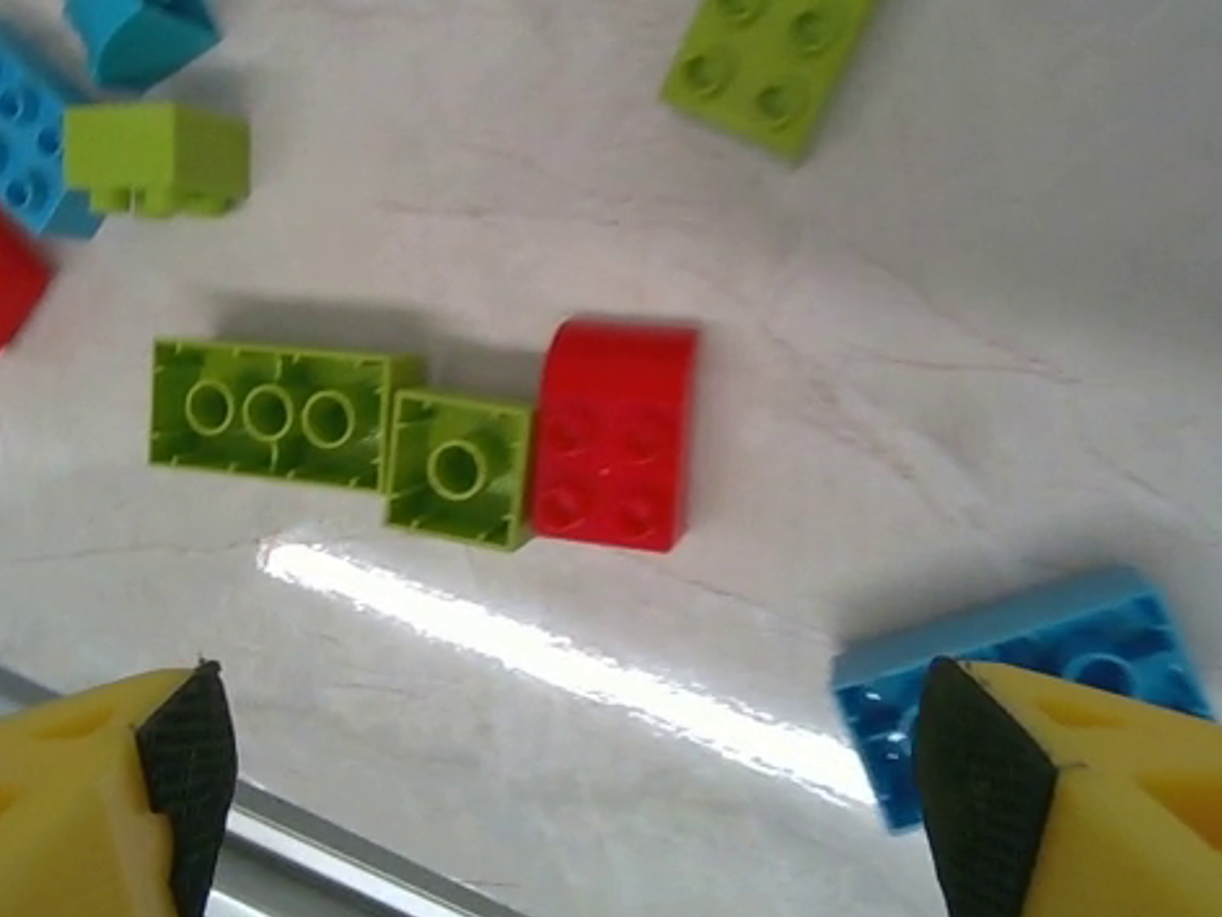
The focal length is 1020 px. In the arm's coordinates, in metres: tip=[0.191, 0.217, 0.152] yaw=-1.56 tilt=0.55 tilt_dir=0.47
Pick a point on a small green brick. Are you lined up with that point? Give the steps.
Small green brick: pixel (462, 467)
Spot straight below the gripper: (734, 504)
Error right in the image: about -0.059 m
Error up in the image: about 0.010 m
Image right, in the arm's axes = (cos(yaw), sin(yaw)) = (cos(-1.56), sin(-1.56)) = (0.011, -1.000)
Image up, in the arm's axes = (-sin(yaw), cos(yaw)) = (1.000, 0.011)
Move = error right * image right + error up * image up = -0.059 * (0.011, -1.000) + 0.010 * (1.000, 0.011) = (0.009, 0.059) m
Target = tip + move = (0.191, 0.217) + (0.009, 0.059) = (0.200, 0.276) m
Distance to move = sqrt(0.009^2 + 0.059^2) = 0.060 m
Lined up (within 0.02 m)? 0.060 >= 0.02, so no
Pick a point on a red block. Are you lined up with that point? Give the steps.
Red block: pixel (614, 433)
Spot straight below the gripper: (734, 504)
Error right in the image: about -0.023 m
Error up in the image: about 0.017 m
Image right, in the arm's axes = (cos(yaw), sin(yaw)) = (cos(-1.56), sin(-1.56)) = (0.011, -1.000)
Image up, in the arm's axes = (-sin(yaw), cos(yaw)) = (1.000, 0.011)
Move = error right * image right + error up * image up = -0.023 * (0.011, -1.000) + 0.017 * (1.000, 0.011) = (0.017, 0.023) m
Target = tip + move = (0.191, 0.217) + (0.017, 0.023) = (0.208, 0.240) m
Distance to move = sqrt(0.017^2 + 0.023^2) = 0.029 m
Lined up (within 0.02 m)? 0.029 >= 0.02, so no
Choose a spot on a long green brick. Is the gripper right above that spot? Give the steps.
Long green brick: pixel (288, 413)
Spot straight below the gripper: (734, 504)
Error right in the image: about -0.100 m
Error up in the image: about 0.022 m
Image right, in the arm's axes = (cos(yaw), sin(yaw)) = (cos(-1.56), sin(-1.56)) = (0.011, -1.000)
Image up, in the arm's axes = (-sin(yaw), cos(yaw)) = (1.000, 0.011)
Move = error right * image right + error up * image up = -0.100 * (0.011, -1.000) + 0.022 * (1.000, 0.011) = (0.021, 0.100) m
Target = tip + move = (0.191, 0.217) + (0.021, 0.100) = (0.212, 0.317) m
Distance to move = sqrt(0.021^2 + 0.100^2) = 0.102 m
Lined up (within 0.02 m)? 0.102 >= 0.02, so no
